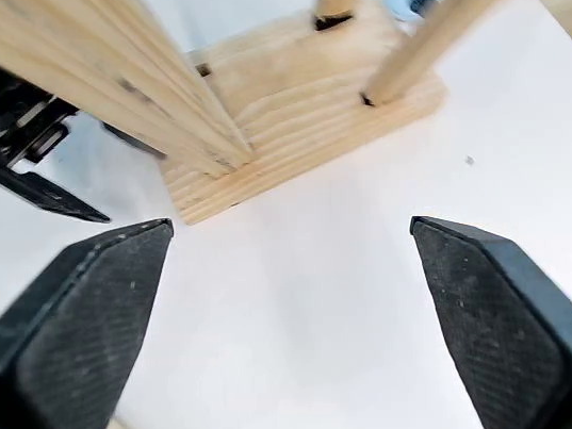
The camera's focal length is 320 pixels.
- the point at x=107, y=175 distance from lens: 27 cm
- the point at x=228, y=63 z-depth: 27 cm
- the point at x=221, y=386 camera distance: 22 cm
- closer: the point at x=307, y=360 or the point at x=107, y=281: the point at x=107, y=281
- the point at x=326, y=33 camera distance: 28 cm
